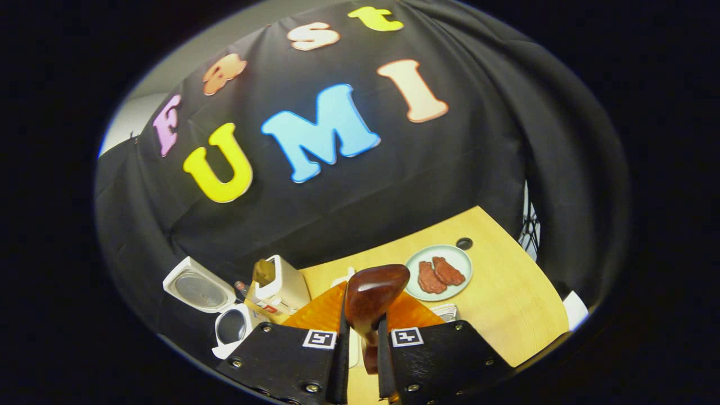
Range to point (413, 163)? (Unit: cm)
61.4 cm

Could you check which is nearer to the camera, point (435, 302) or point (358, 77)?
Point (435, 302)

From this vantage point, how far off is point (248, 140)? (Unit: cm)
52.3 cm

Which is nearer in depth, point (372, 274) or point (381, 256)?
Point (372, 274)

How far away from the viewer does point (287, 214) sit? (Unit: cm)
67.2 cm

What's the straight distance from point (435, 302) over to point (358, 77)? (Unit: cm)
80.8 cm

